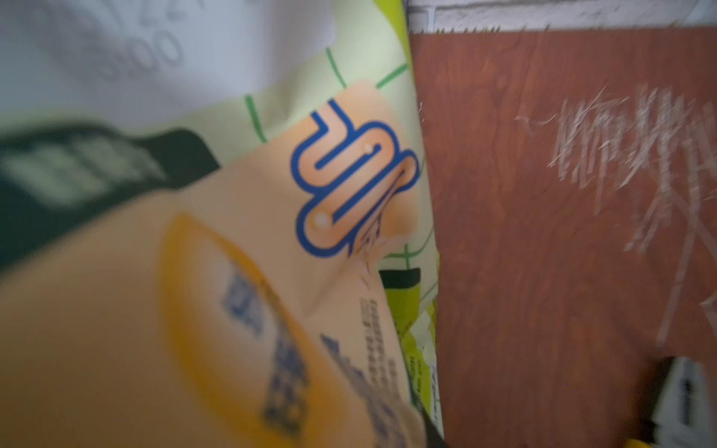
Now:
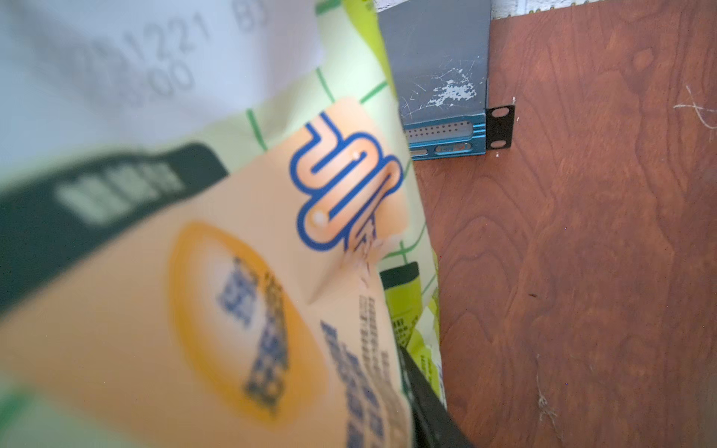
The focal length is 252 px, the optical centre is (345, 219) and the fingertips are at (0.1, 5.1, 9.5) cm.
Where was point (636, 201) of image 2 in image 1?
[489, 182]
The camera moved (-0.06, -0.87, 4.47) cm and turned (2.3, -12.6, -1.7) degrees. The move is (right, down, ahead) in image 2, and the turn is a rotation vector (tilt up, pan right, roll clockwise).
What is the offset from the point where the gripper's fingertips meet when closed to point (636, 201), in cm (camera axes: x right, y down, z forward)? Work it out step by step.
In image 1: (489, 182)
Lens distortion: small
Corrected for the turn = (489, 182) rotated by (-2.3, 12.6, 1.7) degrees = (575, 193)
Parallax in x = 575 - 636 = -61 px
Pixels from centre = 575 - 345 = 230 px
Depth = (focal length * move right - pixels from centre * move ahead) / parallax = (252 * (-0.06) - 230 * 4.47) / (-61) = (-15.12 - 1028.1) / (-61) = -1043.22 / (-61) = 17.1 cm
Right of the camera = (x - centre x) * depth / focal length = (636 - 345) * 17.1 / 252 = 19.7 cm
Down from the camera = (y - centre y) * depth / focal length = (201 - 219) * 17.1 / 252 = -1.2 cm
From the fingertips = (right, down, depth) - fingertips = (19.7, -1.2, 17.1) - (0.1, 5.1, 9.5) = (19.6, -6.3, 7.6) cm
Between the fingers? no
